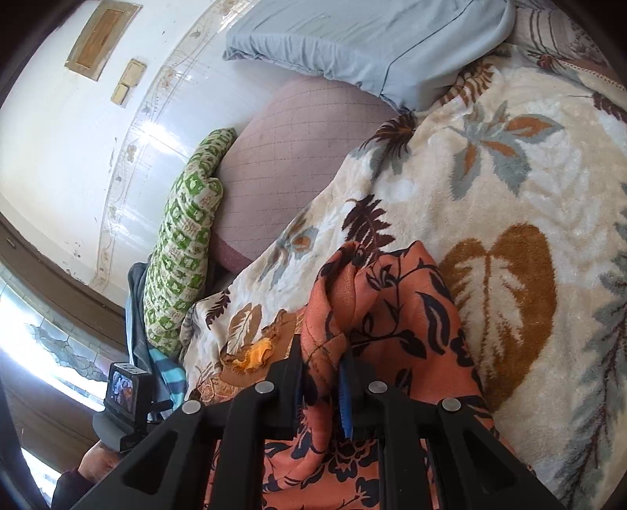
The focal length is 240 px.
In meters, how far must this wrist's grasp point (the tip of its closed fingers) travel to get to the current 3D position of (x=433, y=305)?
0.075

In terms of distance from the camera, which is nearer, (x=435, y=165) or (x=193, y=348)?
(x=435, y=165)

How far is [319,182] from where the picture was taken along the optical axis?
1.363ft

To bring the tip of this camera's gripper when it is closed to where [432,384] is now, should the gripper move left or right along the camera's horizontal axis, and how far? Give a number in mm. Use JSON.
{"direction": "right", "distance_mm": 66}

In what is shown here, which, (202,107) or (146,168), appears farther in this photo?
(146,168)

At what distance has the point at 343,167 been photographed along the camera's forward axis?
323 millimetres

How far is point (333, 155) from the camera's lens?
38.7 cm

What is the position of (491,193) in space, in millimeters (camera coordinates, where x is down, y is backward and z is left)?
(-71, -160, -150)

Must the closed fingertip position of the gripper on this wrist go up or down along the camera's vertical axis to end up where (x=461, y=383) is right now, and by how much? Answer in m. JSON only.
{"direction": "down", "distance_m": 0.023}

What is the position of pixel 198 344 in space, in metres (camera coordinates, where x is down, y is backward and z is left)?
(0.171, -0.536, 0.300)

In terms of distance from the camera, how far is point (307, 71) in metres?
0.318

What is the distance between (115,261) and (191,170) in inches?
36.76

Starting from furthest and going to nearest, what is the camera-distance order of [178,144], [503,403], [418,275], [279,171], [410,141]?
[178,144]
[279,171]
[410,141]
[418,275]
[503,403]

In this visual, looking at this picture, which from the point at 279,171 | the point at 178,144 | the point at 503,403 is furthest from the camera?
the point at 178,144

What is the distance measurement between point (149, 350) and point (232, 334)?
379 millimetres

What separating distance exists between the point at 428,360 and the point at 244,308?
1.225 ft

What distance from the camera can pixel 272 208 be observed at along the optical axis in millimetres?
463

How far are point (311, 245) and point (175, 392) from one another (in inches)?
21.36

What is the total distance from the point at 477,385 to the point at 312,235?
302 mm

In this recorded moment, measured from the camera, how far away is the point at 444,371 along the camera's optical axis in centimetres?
11.7

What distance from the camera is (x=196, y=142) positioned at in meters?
0.626

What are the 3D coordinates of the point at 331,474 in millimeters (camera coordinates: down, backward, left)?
(150, -137, -10)

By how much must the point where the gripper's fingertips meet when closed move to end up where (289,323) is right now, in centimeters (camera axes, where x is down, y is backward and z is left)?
(1.8, -15.1, 3.5)

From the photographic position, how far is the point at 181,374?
0.526 metres

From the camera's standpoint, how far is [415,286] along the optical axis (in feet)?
0.509

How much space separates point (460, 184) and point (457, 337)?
0.491 feet

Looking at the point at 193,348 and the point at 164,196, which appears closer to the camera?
the point at 193,348
